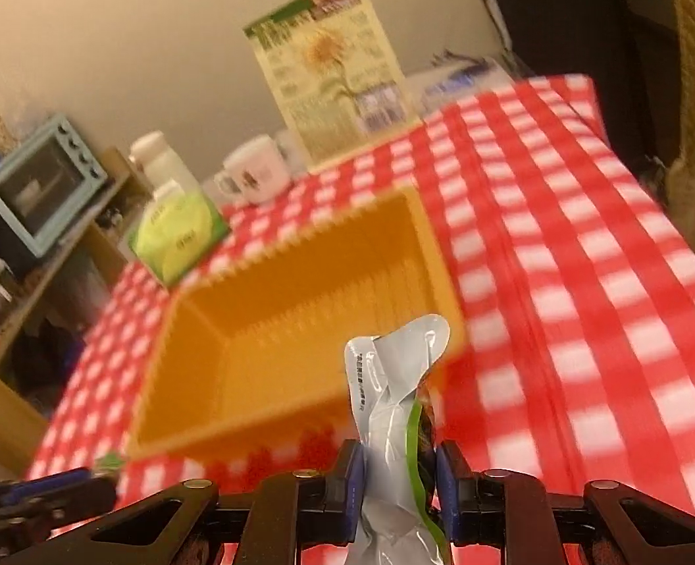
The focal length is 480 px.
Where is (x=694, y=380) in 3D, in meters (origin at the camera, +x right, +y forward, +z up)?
(0.212, 0.243, -0.056)

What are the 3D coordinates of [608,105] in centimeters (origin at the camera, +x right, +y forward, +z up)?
(59.0, 97.9, 42.9)

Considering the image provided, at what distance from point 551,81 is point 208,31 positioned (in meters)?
1.04

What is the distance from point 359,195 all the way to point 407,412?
0.51m

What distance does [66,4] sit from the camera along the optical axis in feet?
3.86

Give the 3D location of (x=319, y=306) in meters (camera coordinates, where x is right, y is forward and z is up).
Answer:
(-0.027, 0.483, -0.023)

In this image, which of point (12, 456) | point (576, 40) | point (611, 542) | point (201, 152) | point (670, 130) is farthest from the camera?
point (670, 130)

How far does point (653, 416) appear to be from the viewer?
24.3 cm

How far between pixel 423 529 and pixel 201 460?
309 mm

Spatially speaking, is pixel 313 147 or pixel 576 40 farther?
pixel 576 40

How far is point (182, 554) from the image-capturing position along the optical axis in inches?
2.63

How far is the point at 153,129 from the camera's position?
147.0 cm

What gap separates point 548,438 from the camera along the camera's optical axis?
0.27m

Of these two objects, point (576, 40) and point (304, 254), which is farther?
point (576, 40)

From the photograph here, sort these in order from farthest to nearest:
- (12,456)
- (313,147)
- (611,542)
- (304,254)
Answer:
(12,456), (313,147), (304,254), (611,542)

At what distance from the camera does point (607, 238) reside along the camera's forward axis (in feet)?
1.21

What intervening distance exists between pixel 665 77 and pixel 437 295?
2.54 m

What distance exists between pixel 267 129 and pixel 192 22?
16.44 inches

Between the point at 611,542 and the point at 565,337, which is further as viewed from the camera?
the point at 565,337

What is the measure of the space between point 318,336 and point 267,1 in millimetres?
1155

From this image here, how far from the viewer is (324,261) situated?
18.66 inches

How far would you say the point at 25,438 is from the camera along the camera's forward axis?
0.99 m

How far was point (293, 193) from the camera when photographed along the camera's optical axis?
73.7cm
